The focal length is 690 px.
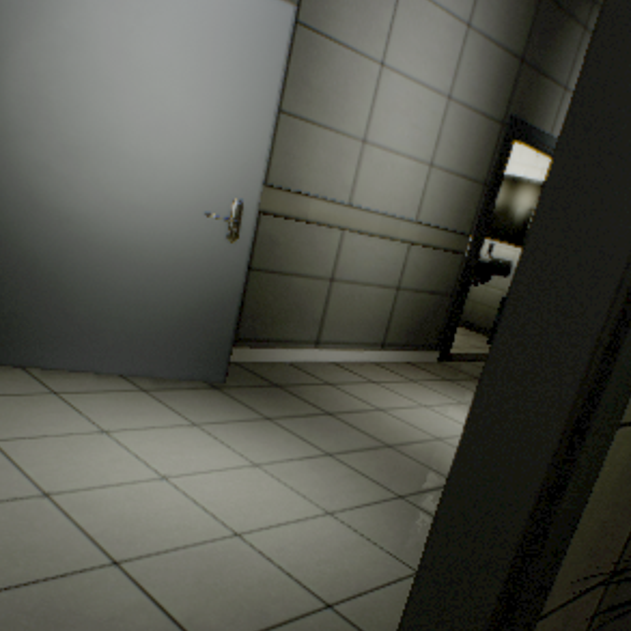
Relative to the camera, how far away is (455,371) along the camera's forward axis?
643cm

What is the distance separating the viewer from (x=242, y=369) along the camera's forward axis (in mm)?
4771

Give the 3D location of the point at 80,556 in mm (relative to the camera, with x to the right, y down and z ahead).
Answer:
(-754, 775, 2121)

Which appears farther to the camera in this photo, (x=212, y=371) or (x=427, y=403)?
(x=427, y=403)

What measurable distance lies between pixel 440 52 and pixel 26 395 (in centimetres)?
386

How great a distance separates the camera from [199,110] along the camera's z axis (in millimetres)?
3807

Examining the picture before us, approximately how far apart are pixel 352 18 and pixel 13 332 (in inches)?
114

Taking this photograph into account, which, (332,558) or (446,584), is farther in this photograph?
(332,558)

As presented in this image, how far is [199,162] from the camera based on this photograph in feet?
12.7

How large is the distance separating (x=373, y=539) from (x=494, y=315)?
6.79 meters

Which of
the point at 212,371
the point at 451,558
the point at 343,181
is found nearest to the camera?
the point at 451,558

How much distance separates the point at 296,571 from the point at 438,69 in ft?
14.1

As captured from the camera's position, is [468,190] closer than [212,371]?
No

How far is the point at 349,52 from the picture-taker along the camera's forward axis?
16.2 ft

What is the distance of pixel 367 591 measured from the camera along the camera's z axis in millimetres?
2281

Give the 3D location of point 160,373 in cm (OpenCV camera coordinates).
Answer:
(-89, 36, 403)

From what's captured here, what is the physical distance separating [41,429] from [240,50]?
213cm

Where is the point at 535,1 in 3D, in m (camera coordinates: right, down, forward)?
(1.77, -2.41, 6.12)

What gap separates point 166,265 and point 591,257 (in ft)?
9.77

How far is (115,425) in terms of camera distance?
327 centimetres

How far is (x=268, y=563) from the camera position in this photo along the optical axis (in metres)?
2.33

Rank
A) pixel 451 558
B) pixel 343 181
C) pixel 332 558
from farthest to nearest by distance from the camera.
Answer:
pixel 343 181
pixel 332 558
pixel 451 558

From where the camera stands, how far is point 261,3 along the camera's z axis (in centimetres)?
383
